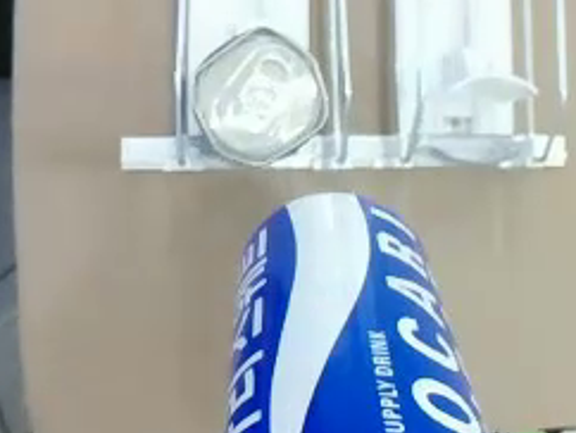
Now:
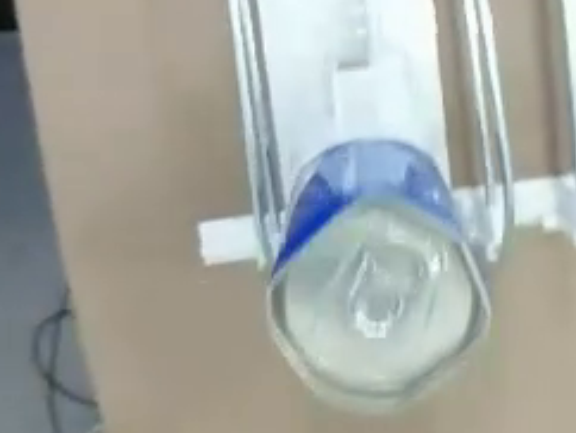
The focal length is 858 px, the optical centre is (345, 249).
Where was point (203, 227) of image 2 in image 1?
[126, 141]
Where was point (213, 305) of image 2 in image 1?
[121, 205]
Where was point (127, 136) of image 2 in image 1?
[78, 68]
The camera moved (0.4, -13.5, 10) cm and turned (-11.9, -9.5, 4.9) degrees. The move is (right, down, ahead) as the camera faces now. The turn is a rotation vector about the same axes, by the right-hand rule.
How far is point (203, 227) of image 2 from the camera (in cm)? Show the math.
In image 1: (126, 141)
Lens distortion: too large to triangulate
Estimated depth: about 34.0 cm
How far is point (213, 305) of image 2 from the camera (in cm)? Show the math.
In image 1: (121, 205)
Lens distortion: small
Corrected for the turn = (121, 205) rotated by (11.9, 9.5, -4.9) degrees = (253, 39)
Parallax in y = 39 - 305 = -266 px
Pixels from centre = 39 - 249 = -210 px
Depth = (focal length * move down - pixels from centre * move ahead) / parallax = (858 * (-13.5) - (-210) * 10) / (-266) = (-11583 - (-2100)) / (-266) = -9483 / (-266) = 35.7 cm
